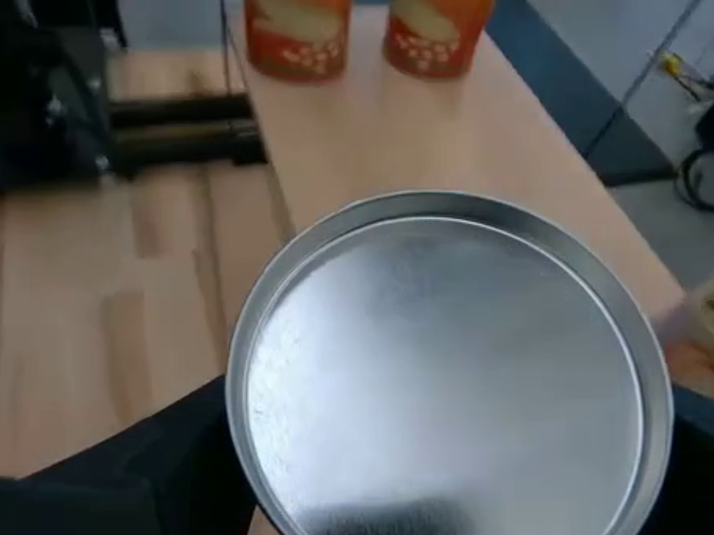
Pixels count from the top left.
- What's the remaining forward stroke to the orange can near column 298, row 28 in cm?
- 22.7 cm
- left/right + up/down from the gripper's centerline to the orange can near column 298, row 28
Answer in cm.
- 6.2 cm left; 9.1 cm up
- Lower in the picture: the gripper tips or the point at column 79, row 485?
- the point at column 79, row 485
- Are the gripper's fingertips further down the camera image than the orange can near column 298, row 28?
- yes
